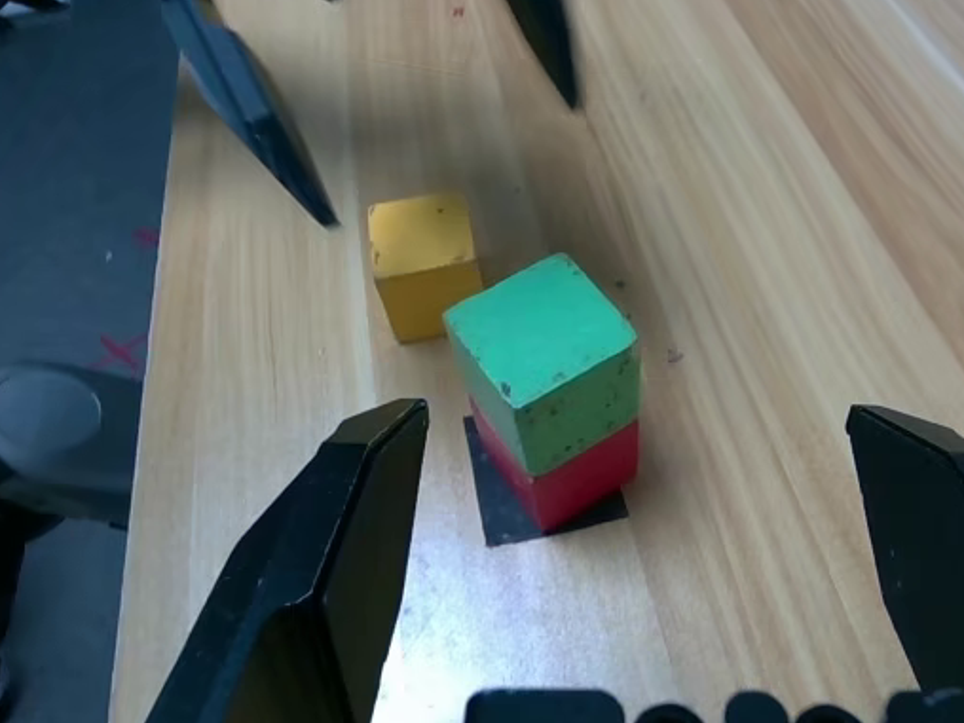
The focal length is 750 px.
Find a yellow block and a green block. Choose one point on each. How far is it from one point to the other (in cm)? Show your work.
Yellow block: at (424, 259), depth ≈ 28.0 cm
Green block: at (545, 350), depth ≈ 20.2 cm
Gap in the image plane ≈ 6.2 cm
Depth gap = 28.0 - 20.2 = 7.8 cm
Straight-line distance = √(gap in the image plane² + depth gap²) = √(6.2² + 7.8²) = 10.0 cm
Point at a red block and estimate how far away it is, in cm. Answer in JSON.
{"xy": [579, 482], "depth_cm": 24.0}
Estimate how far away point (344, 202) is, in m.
0.351
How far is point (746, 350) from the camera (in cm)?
29.1
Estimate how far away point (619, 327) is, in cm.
20.5
